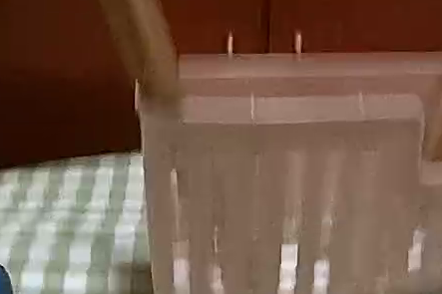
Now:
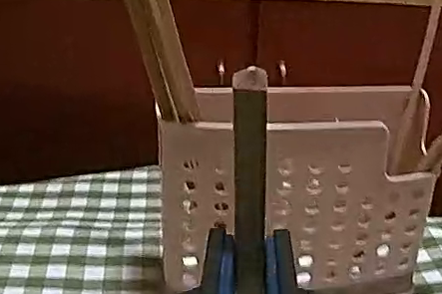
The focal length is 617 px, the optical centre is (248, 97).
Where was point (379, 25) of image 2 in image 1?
out of view
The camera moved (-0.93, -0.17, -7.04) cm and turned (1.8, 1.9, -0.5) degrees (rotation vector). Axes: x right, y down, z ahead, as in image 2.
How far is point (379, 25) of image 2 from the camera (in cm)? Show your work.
Same point in image 1: out of view, so can't triangulate
Estimated depth ≈ 73.7 cm
